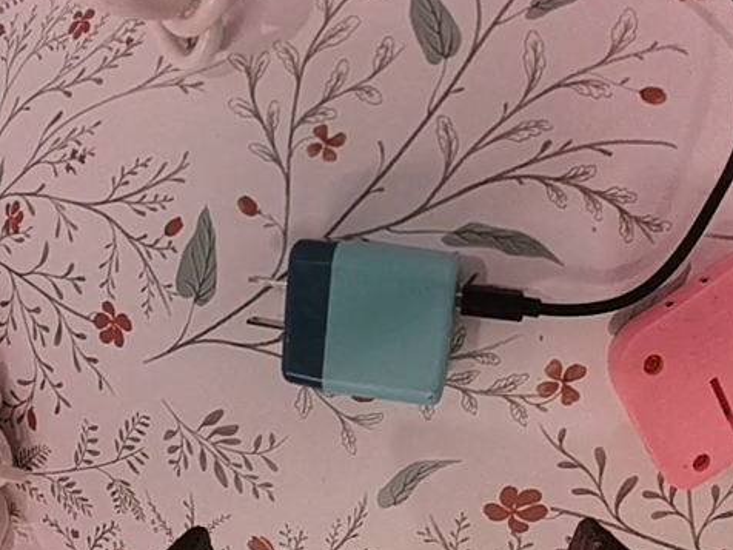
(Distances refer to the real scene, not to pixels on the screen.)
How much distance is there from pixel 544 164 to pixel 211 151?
0.108m

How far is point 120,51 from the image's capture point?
0.177m

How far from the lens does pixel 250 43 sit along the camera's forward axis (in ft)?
0.536

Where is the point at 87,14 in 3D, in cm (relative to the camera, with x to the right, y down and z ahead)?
(-11.8, -10.9, 18.1)

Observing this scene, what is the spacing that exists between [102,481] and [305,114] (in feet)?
0.578

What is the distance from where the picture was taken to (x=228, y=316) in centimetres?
17.4

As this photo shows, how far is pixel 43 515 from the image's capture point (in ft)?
0.710

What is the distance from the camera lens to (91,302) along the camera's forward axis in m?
0.190

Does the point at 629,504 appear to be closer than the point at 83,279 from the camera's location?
Yes

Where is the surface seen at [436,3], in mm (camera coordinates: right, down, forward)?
(21, -84, 147)

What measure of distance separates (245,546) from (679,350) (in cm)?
16.9

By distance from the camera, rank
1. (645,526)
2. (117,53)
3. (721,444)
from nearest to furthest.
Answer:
(721,444)
(645,526)
(117,53)

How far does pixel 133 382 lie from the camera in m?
0.189

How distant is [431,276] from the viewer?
0.131 m

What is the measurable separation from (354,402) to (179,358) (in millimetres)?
67

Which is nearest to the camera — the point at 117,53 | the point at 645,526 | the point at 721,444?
the point at 721,444

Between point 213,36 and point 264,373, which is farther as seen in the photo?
point 264,373

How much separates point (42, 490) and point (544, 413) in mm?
236

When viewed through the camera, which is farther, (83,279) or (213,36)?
(83,279)

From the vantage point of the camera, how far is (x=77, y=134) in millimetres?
186

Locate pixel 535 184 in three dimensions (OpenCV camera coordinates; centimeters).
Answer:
(4.9, -2.6, 14.5)

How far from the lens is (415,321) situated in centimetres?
13.2

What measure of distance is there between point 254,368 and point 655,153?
0.476ft
